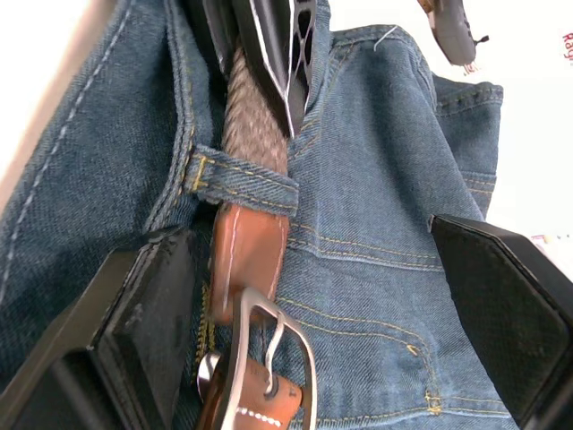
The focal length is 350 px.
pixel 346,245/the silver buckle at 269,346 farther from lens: pixel 346,245
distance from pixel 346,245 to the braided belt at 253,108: 9.1 centimeters
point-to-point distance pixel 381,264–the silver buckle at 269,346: 11.4 centimeters
